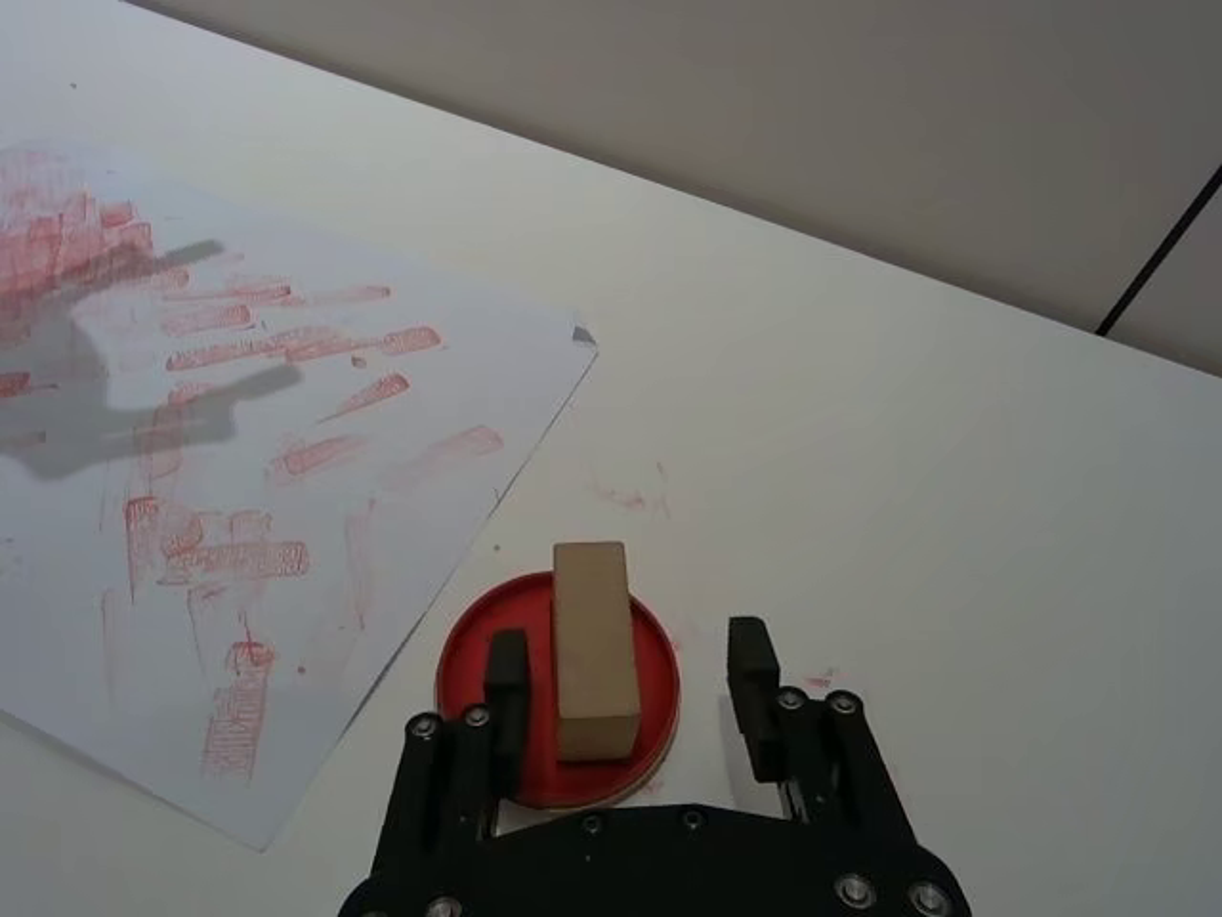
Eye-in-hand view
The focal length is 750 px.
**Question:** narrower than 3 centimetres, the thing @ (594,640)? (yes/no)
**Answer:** Yes.

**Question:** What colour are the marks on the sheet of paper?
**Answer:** Red

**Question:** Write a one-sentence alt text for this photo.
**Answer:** A black robot gripper is open over a tan rectangular block resting on a round red dish, beside a white sheet of paper covered in red marks.

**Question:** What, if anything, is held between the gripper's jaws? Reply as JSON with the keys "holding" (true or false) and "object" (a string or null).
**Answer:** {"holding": false, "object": null}

